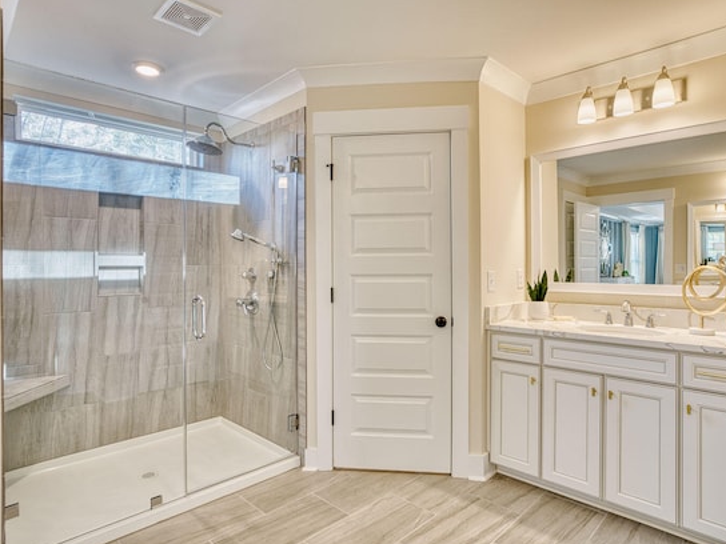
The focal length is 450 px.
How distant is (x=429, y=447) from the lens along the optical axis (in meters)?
2.78

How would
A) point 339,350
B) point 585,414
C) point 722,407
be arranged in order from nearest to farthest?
point 722,407 < point 585,414 < point 339,350

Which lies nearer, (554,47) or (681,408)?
(681,408)

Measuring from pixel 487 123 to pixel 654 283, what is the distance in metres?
1.38

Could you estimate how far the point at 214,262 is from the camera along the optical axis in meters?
3.23

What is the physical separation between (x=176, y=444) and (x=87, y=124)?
7.06ft

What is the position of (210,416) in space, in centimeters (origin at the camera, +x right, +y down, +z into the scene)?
(-113, 107, 330)

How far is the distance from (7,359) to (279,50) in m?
2.36

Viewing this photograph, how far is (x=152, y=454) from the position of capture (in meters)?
2.98

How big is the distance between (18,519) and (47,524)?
6.4 inches

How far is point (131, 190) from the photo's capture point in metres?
3.00

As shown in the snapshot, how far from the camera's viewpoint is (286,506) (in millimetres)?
2439

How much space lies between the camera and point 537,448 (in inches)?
101

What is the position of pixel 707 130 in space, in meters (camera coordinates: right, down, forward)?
(1.86, -0.77, 2.47)

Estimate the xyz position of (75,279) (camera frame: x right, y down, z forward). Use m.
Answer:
(-1.84, 0.05, 2.81)

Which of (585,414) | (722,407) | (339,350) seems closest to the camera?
(722,407)

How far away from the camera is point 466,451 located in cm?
274

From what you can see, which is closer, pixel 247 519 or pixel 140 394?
pixel 247 519

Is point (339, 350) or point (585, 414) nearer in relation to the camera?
point (585, 414)

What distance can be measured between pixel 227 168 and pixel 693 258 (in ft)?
9.80

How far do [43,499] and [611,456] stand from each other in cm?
302

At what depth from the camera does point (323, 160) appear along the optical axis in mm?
2807

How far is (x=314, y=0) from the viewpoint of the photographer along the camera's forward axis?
2.04 m
